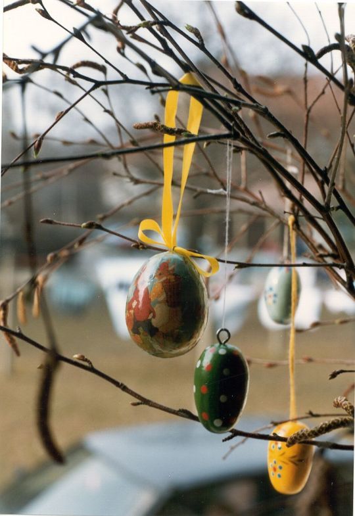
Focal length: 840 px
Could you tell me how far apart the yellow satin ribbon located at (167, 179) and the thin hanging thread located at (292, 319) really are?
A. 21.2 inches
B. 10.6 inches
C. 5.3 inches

C. 5.3 inches

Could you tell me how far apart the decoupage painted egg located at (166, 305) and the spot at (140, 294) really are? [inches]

0.7 inches.

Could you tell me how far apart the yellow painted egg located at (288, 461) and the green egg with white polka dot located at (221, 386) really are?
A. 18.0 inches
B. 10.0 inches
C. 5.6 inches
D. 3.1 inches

D. 3.1 inches

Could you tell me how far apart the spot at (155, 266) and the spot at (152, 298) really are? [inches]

0.8 inches.

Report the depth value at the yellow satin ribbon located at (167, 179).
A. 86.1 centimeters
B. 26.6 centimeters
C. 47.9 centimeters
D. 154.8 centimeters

C. 47.9 centimeters

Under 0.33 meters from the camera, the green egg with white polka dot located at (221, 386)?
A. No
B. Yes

A. No

